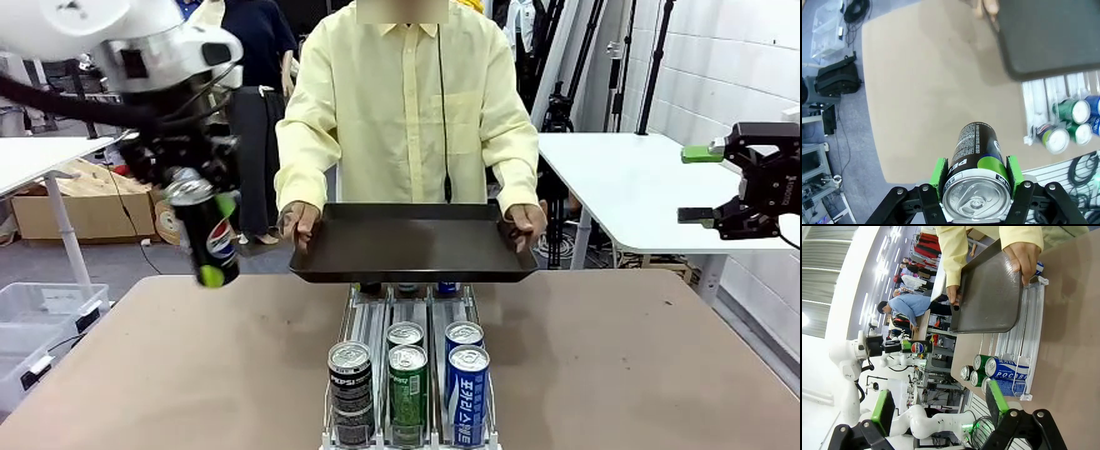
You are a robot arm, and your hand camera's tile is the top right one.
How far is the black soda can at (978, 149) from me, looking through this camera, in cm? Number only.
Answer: 13.7
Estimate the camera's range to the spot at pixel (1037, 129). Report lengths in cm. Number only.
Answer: 37.6
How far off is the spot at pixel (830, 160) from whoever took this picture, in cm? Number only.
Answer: 172.9
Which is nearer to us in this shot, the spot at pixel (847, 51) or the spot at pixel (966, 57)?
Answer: spot at pixel (966, 57)
